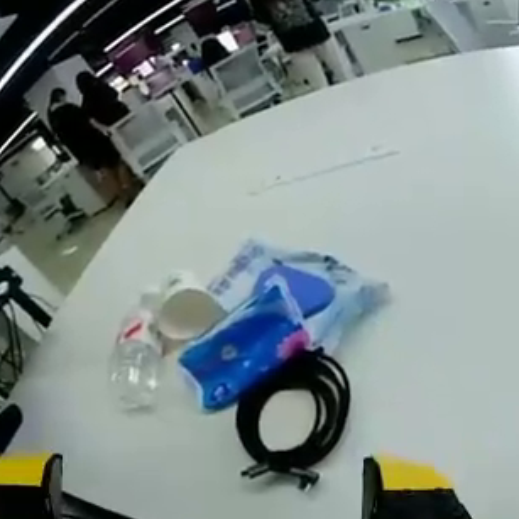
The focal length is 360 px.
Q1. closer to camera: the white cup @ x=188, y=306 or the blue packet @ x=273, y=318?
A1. the blue packet

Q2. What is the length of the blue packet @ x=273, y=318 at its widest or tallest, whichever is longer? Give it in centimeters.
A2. 13.8 cm

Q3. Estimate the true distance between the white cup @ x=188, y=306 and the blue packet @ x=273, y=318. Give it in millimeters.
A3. 120 mm

